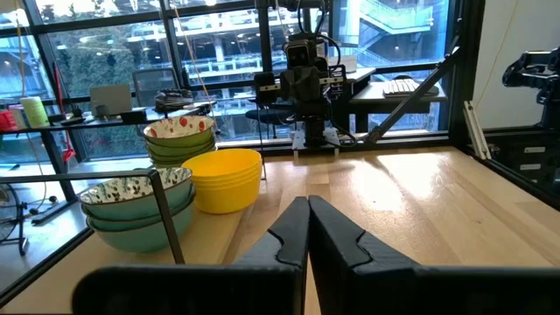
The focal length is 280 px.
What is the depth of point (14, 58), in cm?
309.0
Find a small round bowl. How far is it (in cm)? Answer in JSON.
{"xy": [170, 129], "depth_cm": 51.6}
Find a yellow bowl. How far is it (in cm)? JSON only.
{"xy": [220, 165], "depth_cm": 45.4}
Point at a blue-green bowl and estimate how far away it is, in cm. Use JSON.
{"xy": [143, 240], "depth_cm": 29.5}
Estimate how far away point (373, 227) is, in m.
0.42
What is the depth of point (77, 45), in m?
3.11
